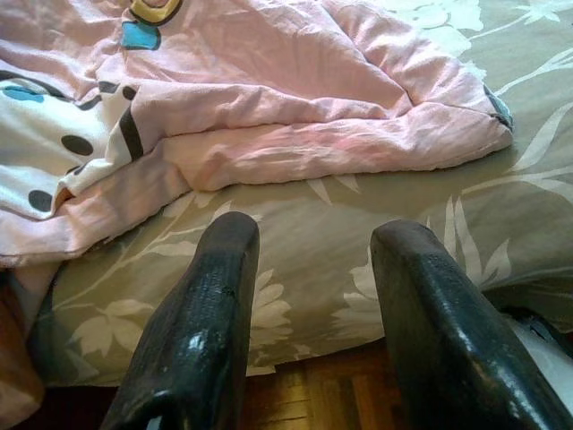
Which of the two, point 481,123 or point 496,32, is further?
point 496,32

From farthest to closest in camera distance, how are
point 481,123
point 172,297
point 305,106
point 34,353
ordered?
point 34,353 > point 305,106 > point 481,123 > point 172,297

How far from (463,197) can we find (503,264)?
0.055 meters

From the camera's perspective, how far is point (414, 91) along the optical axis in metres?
0.249

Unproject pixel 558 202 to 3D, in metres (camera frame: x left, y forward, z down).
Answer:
(-0.179, 0.232, -0.009)

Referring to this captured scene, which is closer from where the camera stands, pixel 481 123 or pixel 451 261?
pixel 451 261

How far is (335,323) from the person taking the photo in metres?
0.278

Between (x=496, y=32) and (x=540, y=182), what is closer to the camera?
(x=540, y=182)

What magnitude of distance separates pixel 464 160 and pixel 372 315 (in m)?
0.129

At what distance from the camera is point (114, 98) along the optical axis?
0.275 meters

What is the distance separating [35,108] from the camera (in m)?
0.290

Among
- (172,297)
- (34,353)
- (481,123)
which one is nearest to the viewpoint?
(172,297)

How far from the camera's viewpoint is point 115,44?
323mm

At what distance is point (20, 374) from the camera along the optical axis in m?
0.270

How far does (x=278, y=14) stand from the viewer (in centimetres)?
27.7

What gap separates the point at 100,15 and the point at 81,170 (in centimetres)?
16.9

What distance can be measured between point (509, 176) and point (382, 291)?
0.632 feet

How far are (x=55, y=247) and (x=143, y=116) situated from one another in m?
0.115

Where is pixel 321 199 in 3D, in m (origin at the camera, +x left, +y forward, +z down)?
(-0.025, 0.258, -0.011)

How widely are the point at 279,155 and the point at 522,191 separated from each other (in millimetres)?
166

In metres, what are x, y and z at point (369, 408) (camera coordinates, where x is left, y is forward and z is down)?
(-0.138, 0.595, 0.326)

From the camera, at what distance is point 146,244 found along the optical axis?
0.910 feet

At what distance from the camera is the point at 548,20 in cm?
27.0
